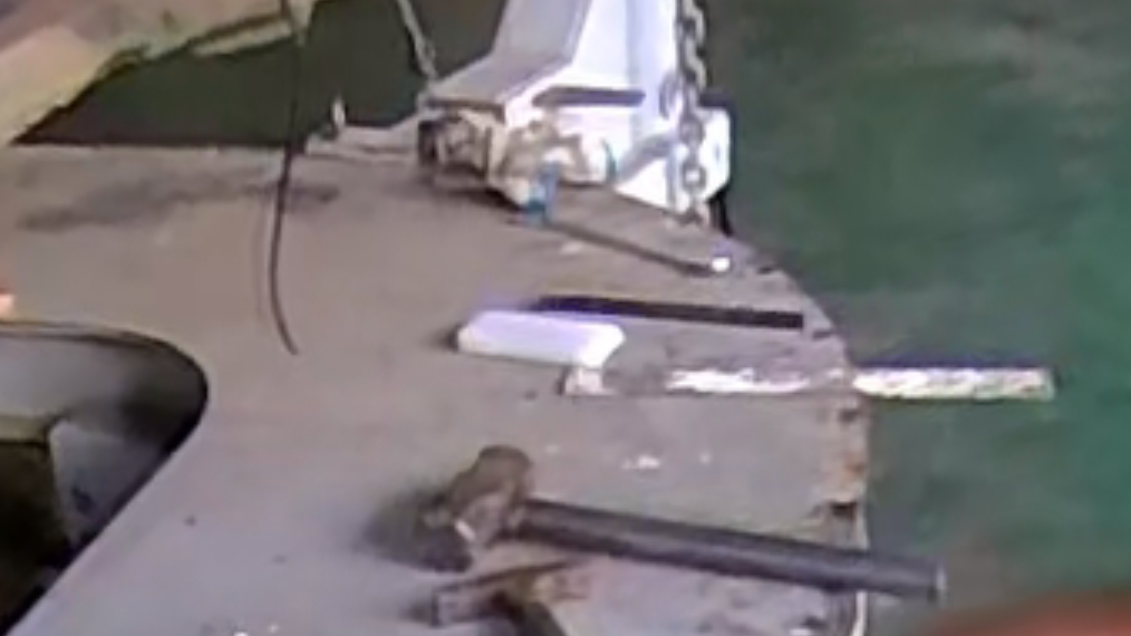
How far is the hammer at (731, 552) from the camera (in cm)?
123.0
